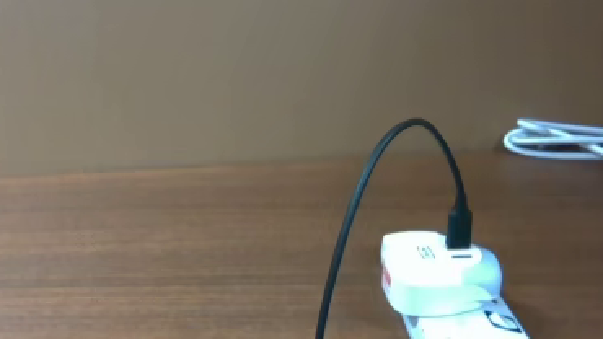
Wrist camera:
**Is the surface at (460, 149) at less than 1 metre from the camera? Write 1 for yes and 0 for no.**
1

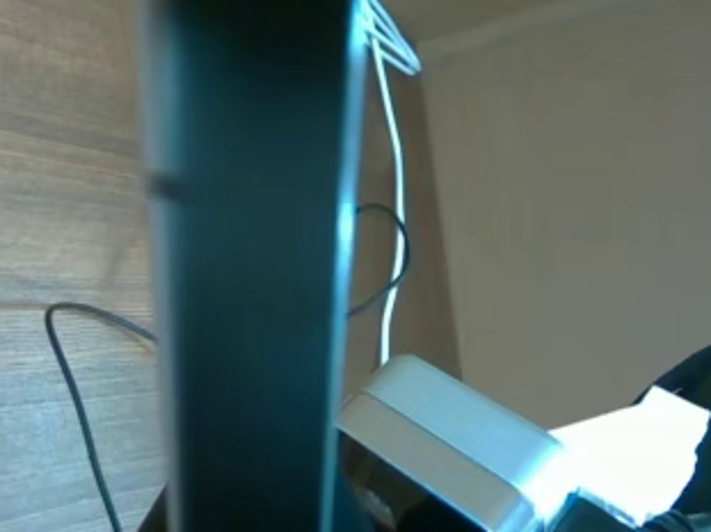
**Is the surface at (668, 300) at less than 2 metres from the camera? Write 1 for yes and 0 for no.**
1

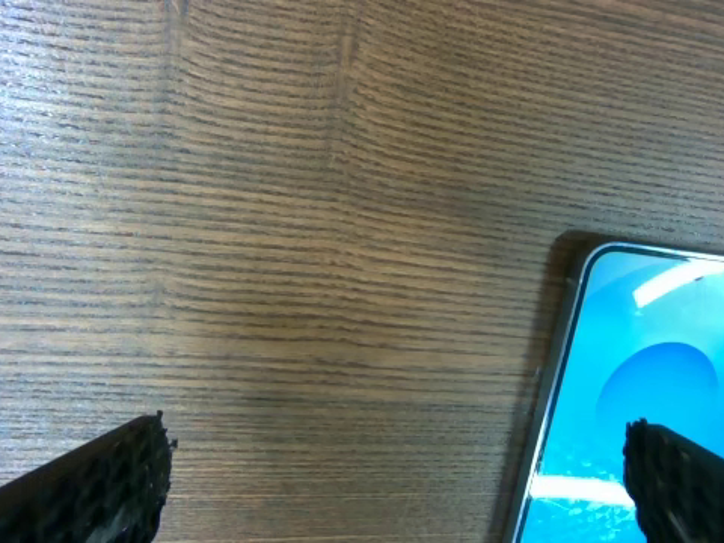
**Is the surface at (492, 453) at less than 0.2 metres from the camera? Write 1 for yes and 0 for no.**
1

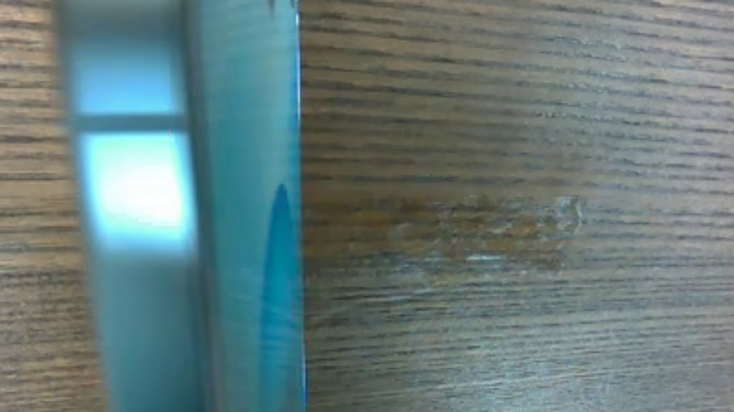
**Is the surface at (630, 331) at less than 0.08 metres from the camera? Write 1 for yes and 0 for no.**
0

